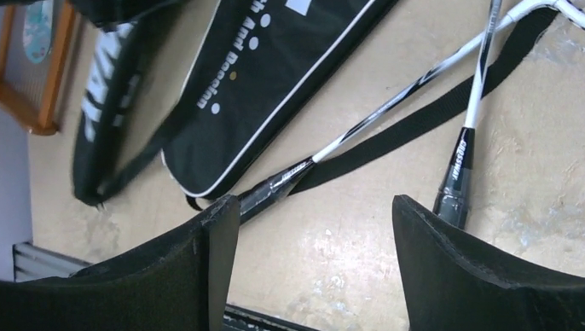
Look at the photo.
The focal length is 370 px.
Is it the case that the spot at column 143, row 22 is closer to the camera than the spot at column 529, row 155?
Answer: no
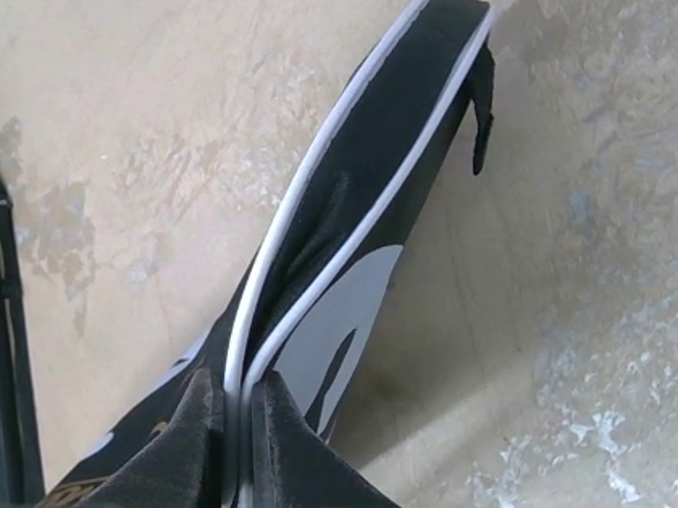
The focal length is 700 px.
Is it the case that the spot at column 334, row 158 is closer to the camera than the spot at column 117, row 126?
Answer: yes
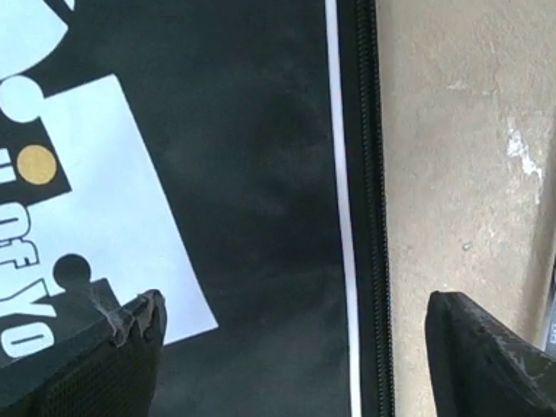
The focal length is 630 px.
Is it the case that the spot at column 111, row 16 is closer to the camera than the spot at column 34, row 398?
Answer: no
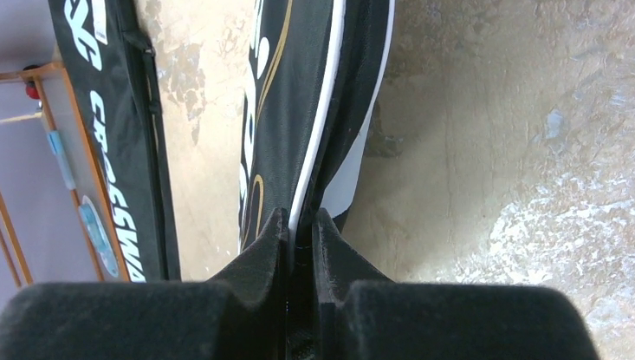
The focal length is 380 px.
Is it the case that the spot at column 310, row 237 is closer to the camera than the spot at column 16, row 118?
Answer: yes
